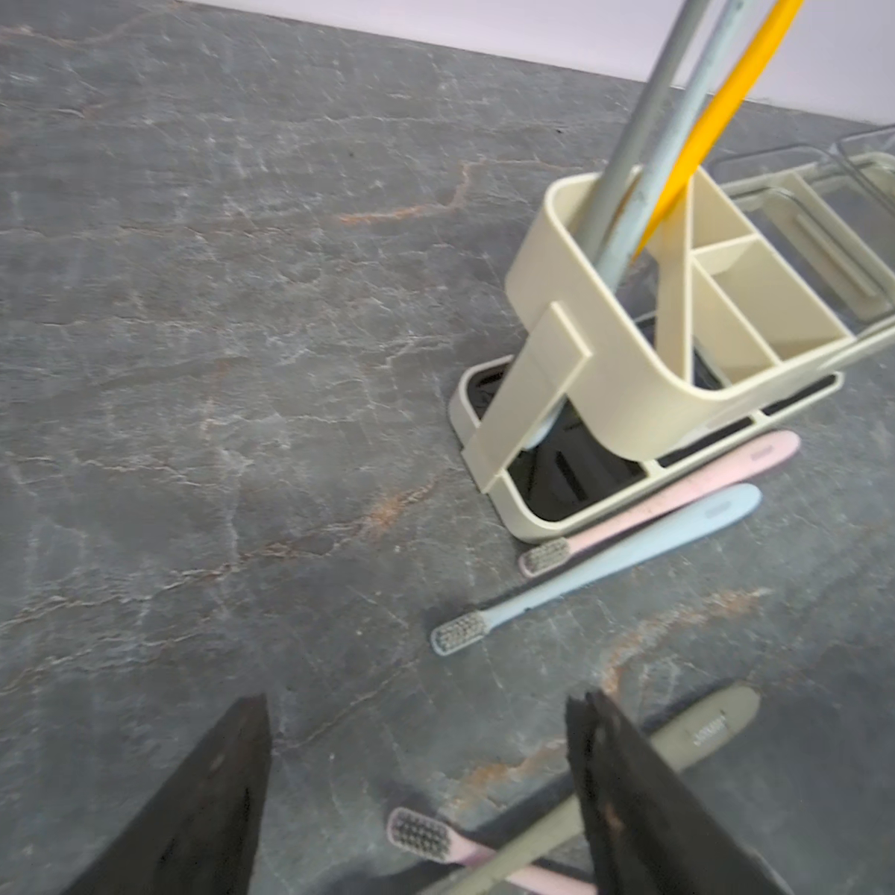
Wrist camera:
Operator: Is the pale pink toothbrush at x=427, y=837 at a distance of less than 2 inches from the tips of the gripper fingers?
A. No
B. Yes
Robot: A.
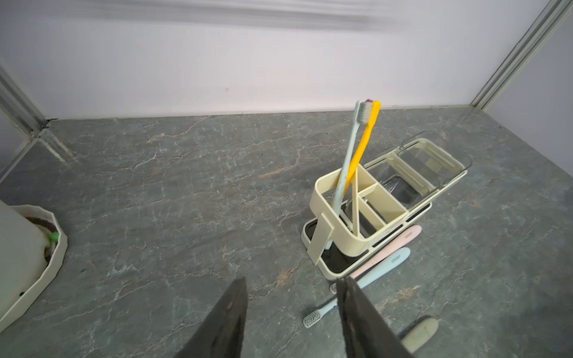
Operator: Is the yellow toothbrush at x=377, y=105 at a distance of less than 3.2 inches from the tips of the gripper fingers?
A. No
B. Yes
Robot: A.
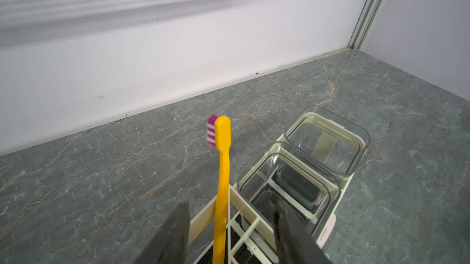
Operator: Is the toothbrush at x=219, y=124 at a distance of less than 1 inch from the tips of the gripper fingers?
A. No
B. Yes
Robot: A.
